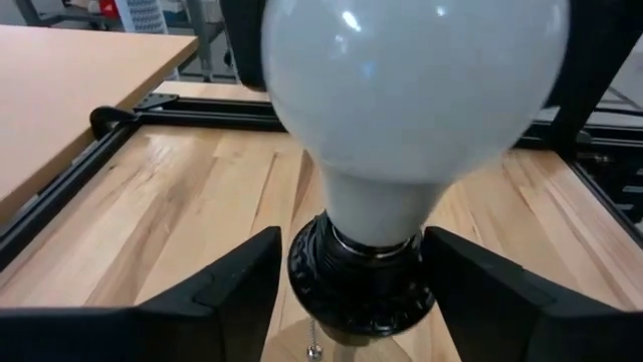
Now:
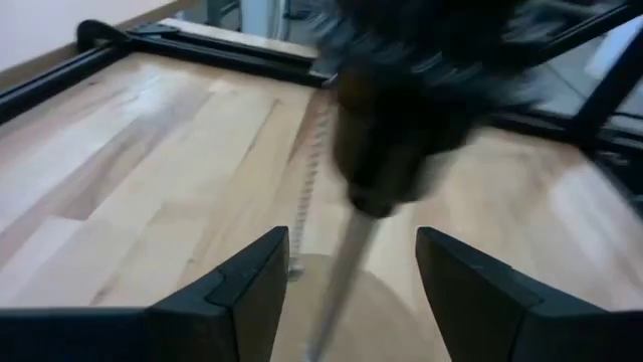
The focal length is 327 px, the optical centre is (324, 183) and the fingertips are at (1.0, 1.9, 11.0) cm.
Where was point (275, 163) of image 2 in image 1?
[281, 222]
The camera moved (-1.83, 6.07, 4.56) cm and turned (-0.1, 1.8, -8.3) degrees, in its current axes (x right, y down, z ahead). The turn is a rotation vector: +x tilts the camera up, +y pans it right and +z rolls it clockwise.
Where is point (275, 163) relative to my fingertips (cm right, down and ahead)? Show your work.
Match in image 1: (281, 222)
Lens distortion: small
Without the rotation = (281, 222) rotated by (0.1, -1.8, 8.3) degrees = (265, 214)
Disparity in y = 214 - 163 = 51 px
Pixels from centre = 214 - 183 = 31 px
Depth = (focal length × move down - pixels from centre × move ahead) / disparity = (327 × 6.07 - 31 × 4.56) / 51 = (1984.89 - 141.36) / 51 = 1843.53 / 51 = 36.1 cm
Right of the camera = (x - centre x) × depth / focal length = (275 - 324) × 36.1 / 327 = -5.4 cm
Down from the camera = (y - centre y) × depth / focal length = (163 - 183) × 36.1 / 327 = -2.2 cm
From the fingertips = (right, down, depth) - fingertips = (-5.4, -2.2, 36.1) - (1.0, 1.9, 11.0) = (-6.4, -4.1, 25.1) cm
Would the fingertips close on that exact spot? no
